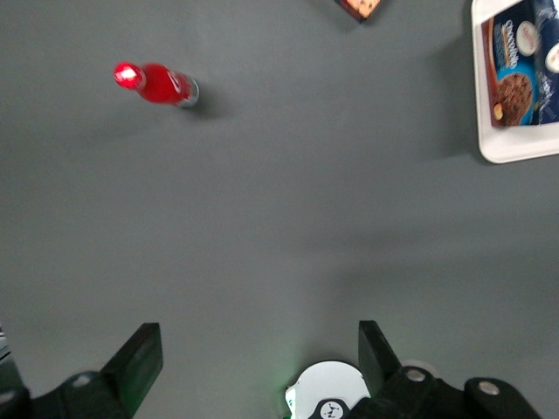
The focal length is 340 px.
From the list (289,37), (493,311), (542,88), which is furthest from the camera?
(493,311)

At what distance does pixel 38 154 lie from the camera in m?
0.587

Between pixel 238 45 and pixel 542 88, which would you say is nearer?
pixel 542 88

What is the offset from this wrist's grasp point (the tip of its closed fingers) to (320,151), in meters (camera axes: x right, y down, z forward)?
(0.075, -0.156, 0.397)

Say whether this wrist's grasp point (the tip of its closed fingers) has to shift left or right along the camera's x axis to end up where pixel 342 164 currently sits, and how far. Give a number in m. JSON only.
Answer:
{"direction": "right", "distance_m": 0.113}

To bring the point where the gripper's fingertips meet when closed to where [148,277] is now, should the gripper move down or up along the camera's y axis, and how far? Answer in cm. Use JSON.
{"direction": "down", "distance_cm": 6.9}

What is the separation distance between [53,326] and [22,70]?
1.582ft

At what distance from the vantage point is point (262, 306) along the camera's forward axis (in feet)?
2.135

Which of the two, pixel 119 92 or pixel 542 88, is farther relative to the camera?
pixel 119 92

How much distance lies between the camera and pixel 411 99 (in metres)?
0.522

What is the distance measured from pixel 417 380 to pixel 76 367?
0.831m

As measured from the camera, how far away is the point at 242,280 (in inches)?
25.14

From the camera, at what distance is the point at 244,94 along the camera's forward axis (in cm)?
54.4

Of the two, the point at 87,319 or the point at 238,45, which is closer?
the point at 238,45

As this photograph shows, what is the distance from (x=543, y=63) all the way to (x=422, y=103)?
0.154 m

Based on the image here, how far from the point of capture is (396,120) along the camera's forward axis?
534mm

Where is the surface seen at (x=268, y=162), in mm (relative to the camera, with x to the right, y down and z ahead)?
(-23, -87, 574)

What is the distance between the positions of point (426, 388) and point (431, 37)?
0.536 meters

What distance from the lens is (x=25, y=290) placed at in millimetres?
674

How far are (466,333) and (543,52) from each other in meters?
0.486

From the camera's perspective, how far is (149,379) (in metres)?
0.137

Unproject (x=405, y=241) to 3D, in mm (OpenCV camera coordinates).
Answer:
(216, 48, 591)

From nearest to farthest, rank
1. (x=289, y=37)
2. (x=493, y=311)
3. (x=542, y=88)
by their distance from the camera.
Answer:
(x=542, y=88) → (x=289, y=37) → (x=493, y=311)

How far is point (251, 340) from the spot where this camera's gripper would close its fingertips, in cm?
54.7

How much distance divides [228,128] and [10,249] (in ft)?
1.629

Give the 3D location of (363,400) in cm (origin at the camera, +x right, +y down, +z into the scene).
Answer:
(2.1, 4.8, 8.7)

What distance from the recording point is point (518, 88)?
441 mm
